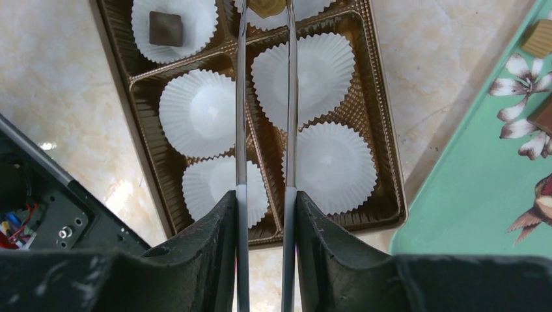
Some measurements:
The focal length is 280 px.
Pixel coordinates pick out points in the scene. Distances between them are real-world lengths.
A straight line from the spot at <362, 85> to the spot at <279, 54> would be 70 millimeters long.
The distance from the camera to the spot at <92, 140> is 306 millimeters.
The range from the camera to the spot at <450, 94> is 232 millimeters.
